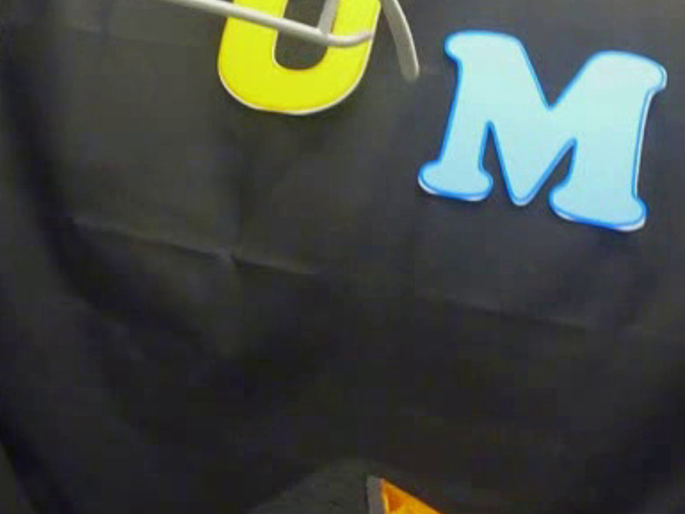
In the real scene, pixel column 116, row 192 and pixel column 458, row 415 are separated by 707 mm, point to point.
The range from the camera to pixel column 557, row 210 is 788 mm.
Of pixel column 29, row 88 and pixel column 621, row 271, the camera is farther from pixel column 29, row 88.
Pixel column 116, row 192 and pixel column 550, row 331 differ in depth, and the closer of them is pixel column 550, row 331.
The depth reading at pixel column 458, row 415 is 848 mm.
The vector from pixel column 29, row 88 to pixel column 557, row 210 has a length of 975 mm.
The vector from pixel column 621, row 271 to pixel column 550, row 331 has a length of 148 mm.
